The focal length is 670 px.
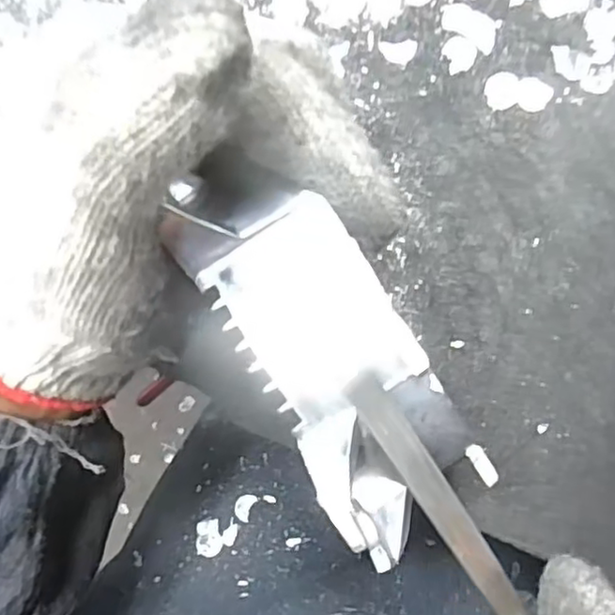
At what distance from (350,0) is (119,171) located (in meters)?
0.224

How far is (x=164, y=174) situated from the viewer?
147 mm

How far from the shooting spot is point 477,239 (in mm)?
306

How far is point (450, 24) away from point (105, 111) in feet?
0.758

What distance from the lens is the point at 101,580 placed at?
15.09 inches

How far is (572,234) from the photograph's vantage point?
0.303 metres

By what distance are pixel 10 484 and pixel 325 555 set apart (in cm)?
19.4

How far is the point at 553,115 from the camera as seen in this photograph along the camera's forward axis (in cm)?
31.2

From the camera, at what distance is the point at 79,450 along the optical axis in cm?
24.1

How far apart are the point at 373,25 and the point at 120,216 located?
0.216 metres

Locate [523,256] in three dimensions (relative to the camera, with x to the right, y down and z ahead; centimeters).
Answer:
(10.1, -2.2, 30.4)

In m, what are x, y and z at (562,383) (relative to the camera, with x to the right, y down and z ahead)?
(0.118, 0.036, 0.293)

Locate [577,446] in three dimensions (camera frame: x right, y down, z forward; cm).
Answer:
(12.4, 6.4, 28.9)

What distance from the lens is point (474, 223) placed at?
30.8 centimetres

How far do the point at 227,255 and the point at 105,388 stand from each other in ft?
0.256

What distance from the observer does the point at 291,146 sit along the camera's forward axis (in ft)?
0.563

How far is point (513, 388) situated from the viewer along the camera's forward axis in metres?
0.295
